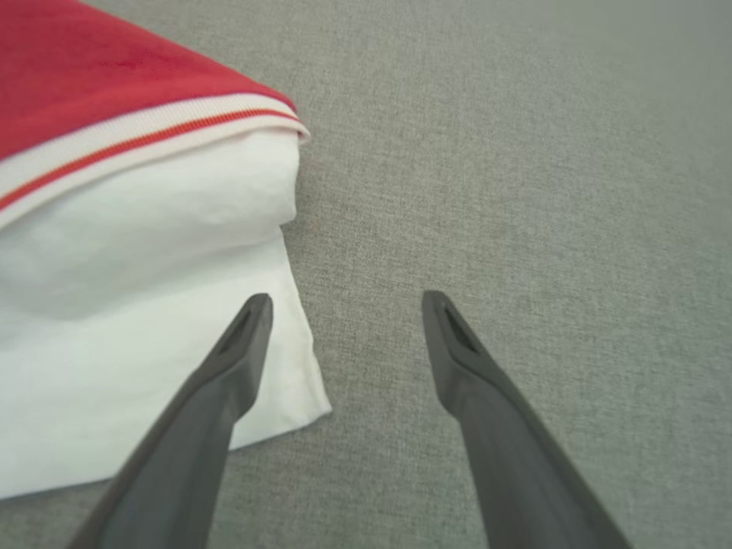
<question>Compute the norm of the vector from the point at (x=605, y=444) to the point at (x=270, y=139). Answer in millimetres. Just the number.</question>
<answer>149</answer>
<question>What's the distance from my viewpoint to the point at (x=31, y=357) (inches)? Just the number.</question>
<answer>4.1</answer>
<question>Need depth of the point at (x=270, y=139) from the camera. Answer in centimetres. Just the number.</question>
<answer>11.3</answer>
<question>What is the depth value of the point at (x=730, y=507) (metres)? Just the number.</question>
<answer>0.132</answer>
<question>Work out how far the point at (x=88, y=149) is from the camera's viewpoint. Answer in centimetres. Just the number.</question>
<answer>9.6</answer>
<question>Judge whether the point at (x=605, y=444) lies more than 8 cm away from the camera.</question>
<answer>Yes.</answer>
